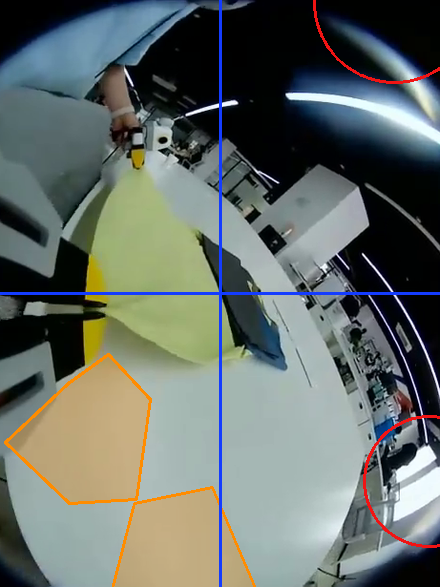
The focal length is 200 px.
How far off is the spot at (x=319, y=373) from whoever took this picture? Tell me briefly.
Roughly 0.564 m from the viewpoint.
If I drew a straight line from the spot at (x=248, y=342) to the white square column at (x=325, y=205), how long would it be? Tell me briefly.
Just about 3.021 m.
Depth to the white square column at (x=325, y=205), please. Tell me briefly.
Close to 2.497 m.
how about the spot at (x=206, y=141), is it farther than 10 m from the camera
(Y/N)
N
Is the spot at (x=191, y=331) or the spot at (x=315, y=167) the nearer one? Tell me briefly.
Closer: the spot at (x=191, y=331)
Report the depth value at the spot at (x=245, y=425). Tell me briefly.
Looks like 0.199 m.
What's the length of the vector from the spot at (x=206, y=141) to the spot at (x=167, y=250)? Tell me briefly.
Just about 6.358 m.
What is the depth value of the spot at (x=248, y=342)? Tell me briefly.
Close to 0.304 m.
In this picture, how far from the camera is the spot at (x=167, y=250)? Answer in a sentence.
The camera is 0.273 m from the spot at (x=167, y=250).
